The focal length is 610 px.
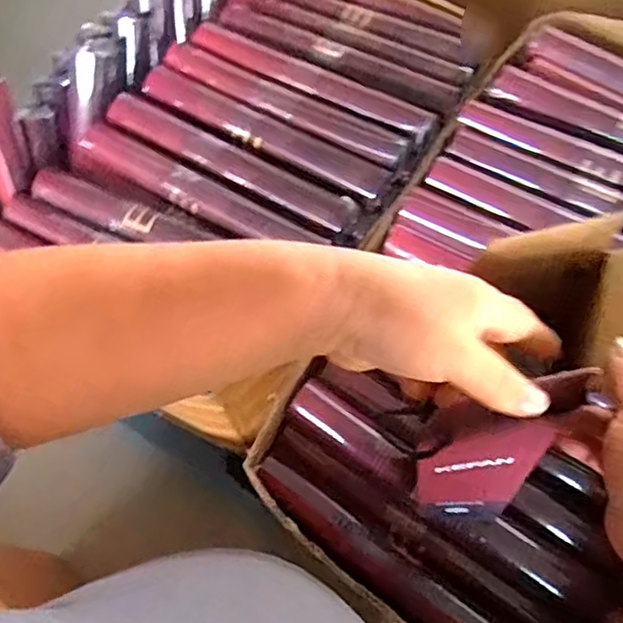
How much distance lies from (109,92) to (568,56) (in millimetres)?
848

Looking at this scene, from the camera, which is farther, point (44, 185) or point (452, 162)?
point (44, 185)

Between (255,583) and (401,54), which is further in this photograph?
(401,54)

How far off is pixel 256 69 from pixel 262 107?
77mm

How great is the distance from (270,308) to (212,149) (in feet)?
2.675

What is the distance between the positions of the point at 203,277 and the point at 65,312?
62mm

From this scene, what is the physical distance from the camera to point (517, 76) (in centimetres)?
107.7

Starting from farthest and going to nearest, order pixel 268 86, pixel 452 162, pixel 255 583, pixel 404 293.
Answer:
1. pixel 268 86
2. pixel 452 162
3. pixel 404 293
4. pixel 255 583

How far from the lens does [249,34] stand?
1137mm

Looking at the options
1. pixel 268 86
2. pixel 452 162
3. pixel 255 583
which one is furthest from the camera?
pixel 268 86

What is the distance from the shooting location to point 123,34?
1175 mm

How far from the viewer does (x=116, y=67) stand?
115.3 centimetres

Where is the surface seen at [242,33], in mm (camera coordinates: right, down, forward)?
(-128, -512, 1131)

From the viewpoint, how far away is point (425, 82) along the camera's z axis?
1092mm

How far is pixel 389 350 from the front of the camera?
0.958 ft

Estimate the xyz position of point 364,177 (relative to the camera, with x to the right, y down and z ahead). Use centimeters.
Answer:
(8.6, -21.5, 98.5)

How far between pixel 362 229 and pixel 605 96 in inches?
20.19

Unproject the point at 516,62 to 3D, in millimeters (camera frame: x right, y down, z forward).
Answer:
(377, -459, 1131)

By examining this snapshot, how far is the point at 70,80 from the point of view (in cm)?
112.3

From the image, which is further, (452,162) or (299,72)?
(299,72)

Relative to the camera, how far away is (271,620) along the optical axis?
0.761 feet

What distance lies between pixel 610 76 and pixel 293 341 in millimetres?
1076

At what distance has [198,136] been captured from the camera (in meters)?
1.046
